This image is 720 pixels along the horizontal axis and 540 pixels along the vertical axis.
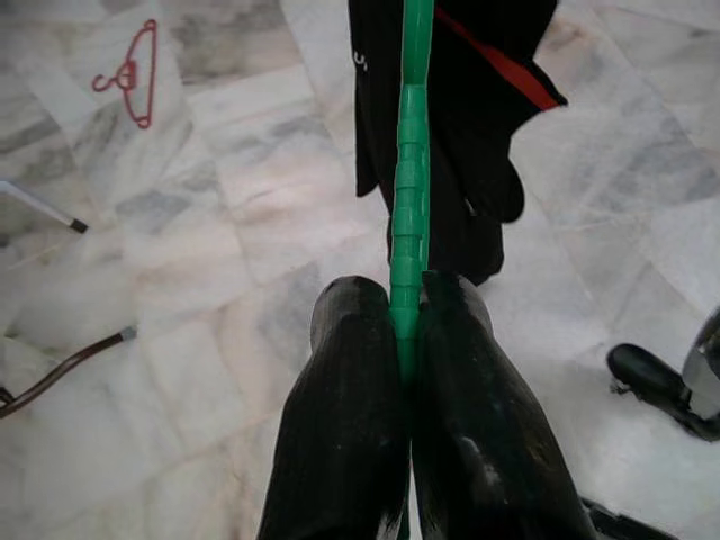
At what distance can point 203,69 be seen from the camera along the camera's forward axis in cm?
113.8

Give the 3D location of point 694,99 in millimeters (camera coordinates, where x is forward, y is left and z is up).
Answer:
(899, -653, 334)

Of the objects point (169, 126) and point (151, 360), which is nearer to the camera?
point (151, 360)

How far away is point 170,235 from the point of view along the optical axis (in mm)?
995

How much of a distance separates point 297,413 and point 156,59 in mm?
1366

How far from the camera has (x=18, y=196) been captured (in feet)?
3.106

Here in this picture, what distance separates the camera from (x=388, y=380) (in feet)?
0.206

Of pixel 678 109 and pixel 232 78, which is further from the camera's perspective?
pixel 232 78

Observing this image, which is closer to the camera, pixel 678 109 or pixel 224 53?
pixel 678 109

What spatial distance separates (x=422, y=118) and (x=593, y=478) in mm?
777

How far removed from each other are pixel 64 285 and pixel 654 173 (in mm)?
1249

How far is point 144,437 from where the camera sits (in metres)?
0.866

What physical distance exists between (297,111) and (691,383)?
35.04 inches

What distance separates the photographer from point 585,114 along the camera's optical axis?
3.041ft

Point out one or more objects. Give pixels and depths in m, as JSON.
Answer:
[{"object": "green bar", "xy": [412, 168], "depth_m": 0.097}]

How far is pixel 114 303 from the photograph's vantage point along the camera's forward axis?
967 millimetres

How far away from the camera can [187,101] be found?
1.114 meters

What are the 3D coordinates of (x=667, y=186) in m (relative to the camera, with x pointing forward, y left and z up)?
(0.848, -0.567, 0.153)
